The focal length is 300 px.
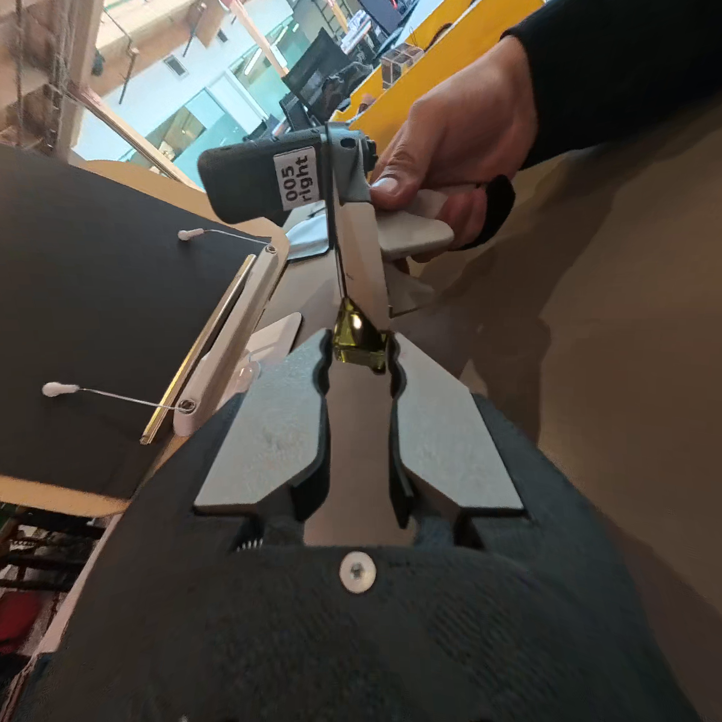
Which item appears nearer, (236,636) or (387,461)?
(236,636)

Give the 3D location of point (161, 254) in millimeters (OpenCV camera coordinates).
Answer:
(-197, -106, 299)

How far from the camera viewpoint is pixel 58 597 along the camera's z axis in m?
2.07

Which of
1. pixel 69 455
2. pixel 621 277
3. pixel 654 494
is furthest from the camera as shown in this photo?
pixel 69 455

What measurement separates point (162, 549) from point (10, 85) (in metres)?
6.70

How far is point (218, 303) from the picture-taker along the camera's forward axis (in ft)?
0.95

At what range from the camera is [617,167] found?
20.3cm

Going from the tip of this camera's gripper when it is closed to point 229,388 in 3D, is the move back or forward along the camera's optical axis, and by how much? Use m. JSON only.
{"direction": "forward", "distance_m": 0.255}

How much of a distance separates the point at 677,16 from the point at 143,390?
15.40 inches

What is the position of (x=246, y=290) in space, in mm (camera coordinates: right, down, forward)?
(-110, -67, 290)

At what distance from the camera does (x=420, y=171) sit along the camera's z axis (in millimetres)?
165

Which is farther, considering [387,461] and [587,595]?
[387,461]

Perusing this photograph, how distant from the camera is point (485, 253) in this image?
0.792ft

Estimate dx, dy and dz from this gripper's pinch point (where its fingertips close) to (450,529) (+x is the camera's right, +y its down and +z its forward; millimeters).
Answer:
(18, 48, -93)

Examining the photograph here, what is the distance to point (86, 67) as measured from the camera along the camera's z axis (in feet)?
13.34

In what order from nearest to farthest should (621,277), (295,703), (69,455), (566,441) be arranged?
(295,703) → (566,441) → (621,277) → (69,455)

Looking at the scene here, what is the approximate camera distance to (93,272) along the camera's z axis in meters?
0.27

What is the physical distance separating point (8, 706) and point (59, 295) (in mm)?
334

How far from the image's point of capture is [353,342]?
0.431ft

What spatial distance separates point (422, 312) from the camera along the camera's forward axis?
253 mm

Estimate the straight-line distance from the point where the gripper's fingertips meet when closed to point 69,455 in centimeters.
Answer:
21.1

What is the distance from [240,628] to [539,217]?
275 millimetres

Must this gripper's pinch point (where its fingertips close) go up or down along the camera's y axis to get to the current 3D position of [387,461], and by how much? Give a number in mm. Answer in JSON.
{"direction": "down", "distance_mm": 80}

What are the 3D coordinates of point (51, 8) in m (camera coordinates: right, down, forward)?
(-3.591, -4.093, 3.517)

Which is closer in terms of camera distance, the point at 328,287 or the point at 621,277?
the point at 621,277

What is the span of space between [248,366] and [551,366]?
0.36 m

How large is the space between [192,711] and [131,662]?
0.01 m
